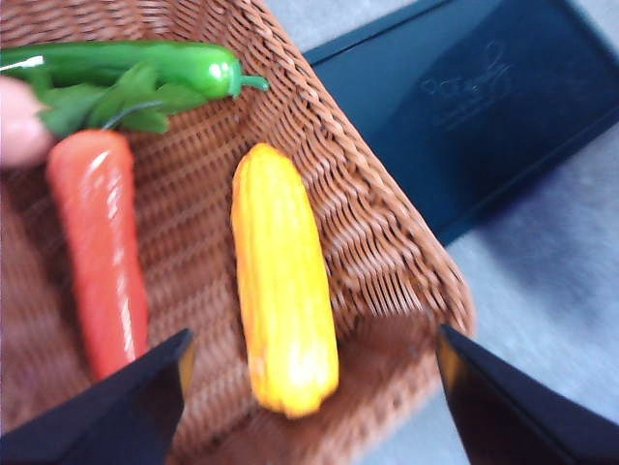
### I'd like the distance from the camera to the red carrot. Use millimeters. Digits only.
211

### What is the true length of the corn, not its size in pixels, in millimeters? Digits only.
144

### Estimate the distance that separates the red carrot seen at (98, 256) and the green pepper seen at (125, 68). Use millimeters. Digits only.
102

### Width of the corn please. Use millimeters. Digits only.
46

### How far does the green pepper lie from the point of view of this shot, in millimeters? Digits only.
235

